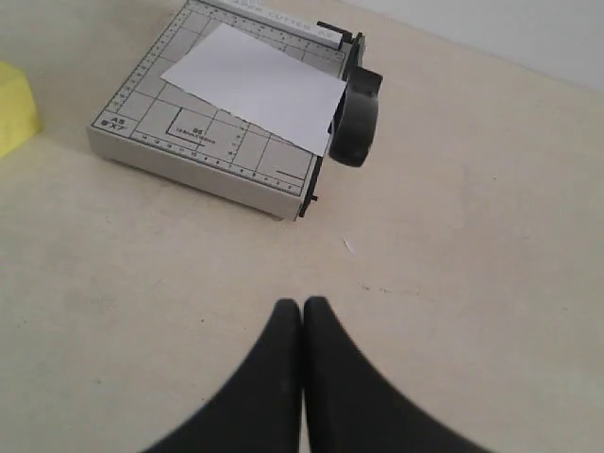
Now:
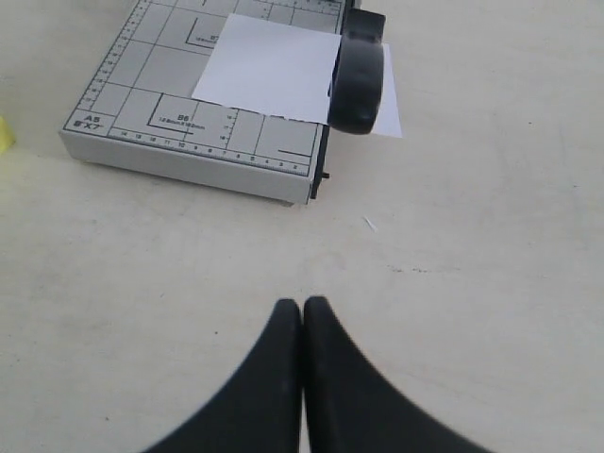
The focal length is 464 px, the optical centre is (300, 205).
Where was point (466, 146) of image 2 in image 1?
[438, 191]
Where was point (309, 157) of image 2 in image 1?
[302, 180]
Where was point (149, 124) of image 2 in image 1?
[167, 132]
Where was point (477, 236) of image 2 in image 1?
[437, 268]
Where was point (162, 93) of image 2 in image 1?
[182, 108]
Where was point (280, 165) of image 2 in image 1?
[277, 184]
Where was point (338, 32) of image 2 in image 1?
[340, 78]
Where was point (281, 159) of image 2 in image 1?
[278, 178]
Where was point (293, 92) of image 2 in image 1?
[295, 123]
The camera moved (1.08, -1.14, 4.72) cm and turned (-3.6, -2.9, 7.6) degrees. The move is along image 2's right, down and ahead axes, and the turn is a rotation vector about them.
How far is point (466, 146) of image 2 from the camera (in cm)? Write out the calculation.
Match in image 1: (438, 191)
Lens distortion: small
Corrected for the turn = (438, 191) rotated by (3.6, 2.9, -7.6) degrees = (460, 141)
Parallax in x = 460 − 466 = -6 px, too small to triangulate
Depth ≈ 40.7 cm
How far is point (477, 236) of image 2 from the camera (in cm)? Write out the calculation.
Match in image 1: (437, 268)
Lens distortion: small
Corrected for the turn = (437, 268) rotated by (3.6, 2.9, -7.6) degrees = (467, 219)
Parallax in y = 219 − 236 = -17 px
Pixels from centre = 219 − 205 = 14 px
Depth = (focal length × move down − pixels from centre × move ahead) ÷ parallax = (464 × (-1.14) − 14 × 4.72) ÷ (-17) = (-528.96 − 66.08) ÷ (-17) = -595.04 ÷ (-17) = 35.0 cm
